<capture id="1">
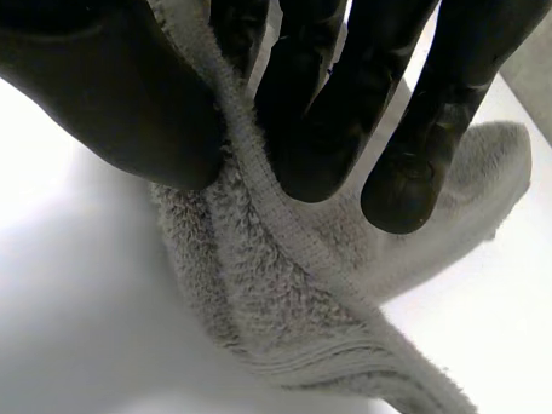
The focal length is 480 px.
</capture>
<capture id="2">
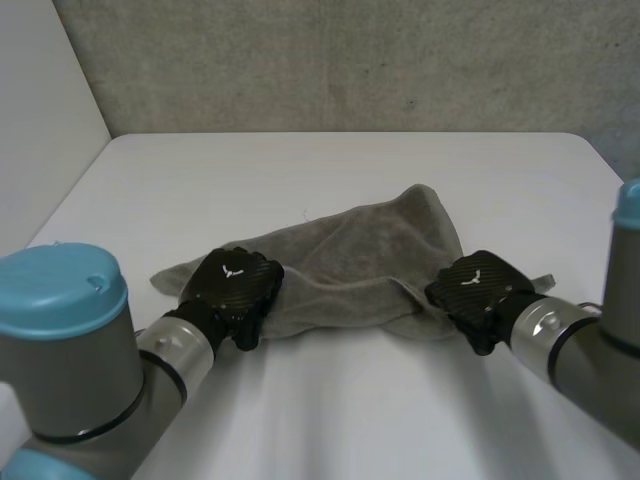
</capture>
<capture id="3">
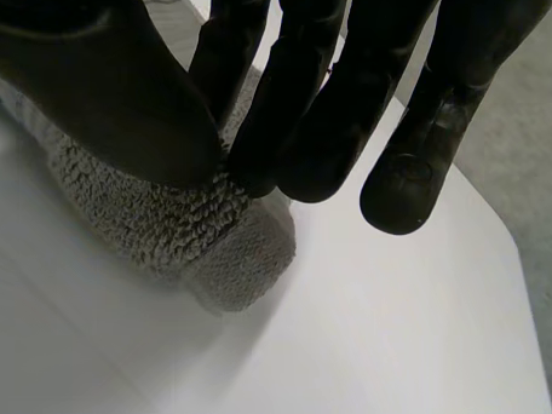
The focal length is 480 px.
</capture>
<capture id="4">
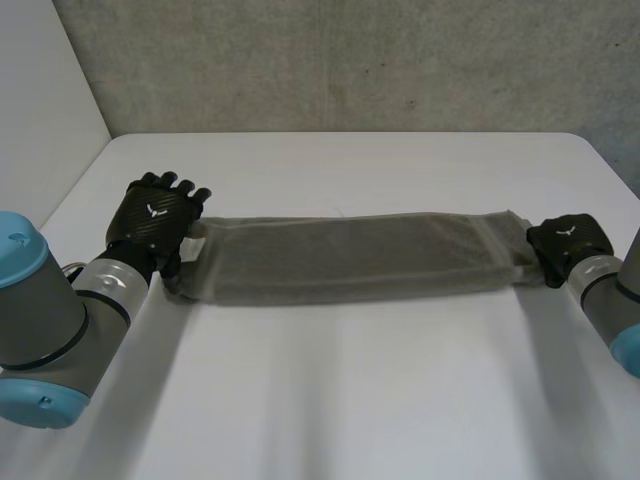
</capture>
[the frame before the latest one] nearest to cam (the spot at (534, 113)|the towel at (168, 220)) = The towel at (168, 220).
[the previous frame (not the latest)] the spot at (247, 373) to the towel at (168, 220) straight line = 2.6 in.
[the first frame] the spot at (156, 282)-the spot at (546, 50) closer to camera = The spot at (156, 282).
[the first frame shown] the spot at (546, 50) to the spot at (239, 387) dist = 25.4 in.
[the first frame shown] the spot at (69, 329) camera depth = 7.2 in.
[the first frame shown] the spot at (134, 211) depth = 8.8 in.
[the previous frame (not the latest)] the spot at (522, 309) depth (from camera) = 18.3 in.
